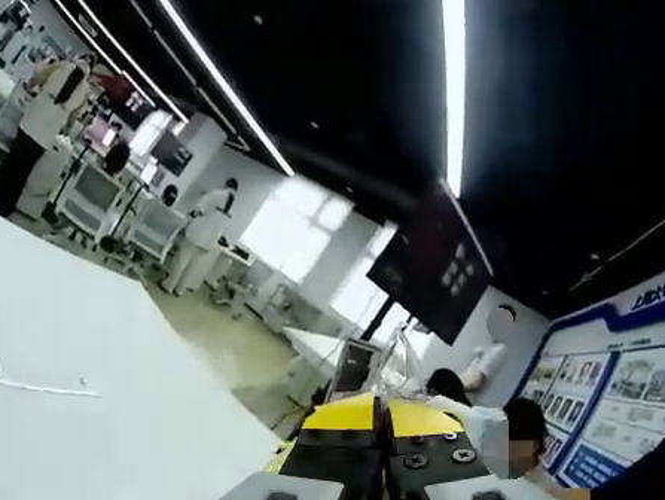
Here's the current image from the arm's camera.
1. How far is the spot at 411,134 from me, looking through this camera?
It's 295 cm away.
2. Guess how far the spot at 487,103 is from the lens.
It's 195 cm away.
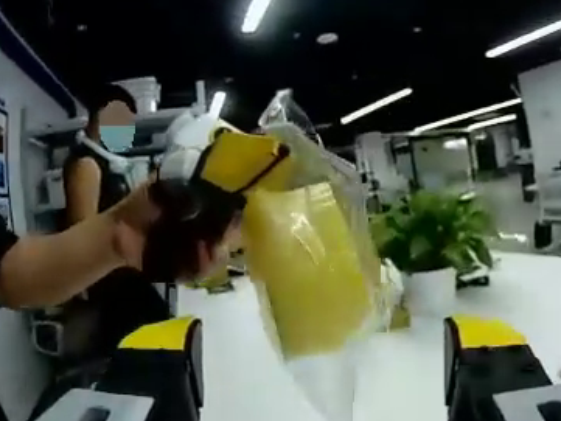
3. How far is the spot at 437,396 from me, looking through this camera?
It's 44 cm away.
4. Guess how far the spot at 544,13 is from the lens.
It's 232 cm away.
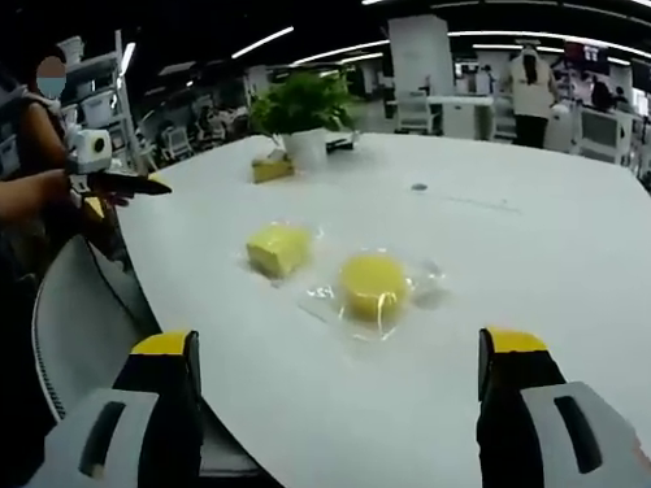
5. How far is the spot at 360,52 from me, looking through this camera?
It's 451 cm away.
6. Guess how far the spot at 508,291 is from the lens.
It's 29 cm away.
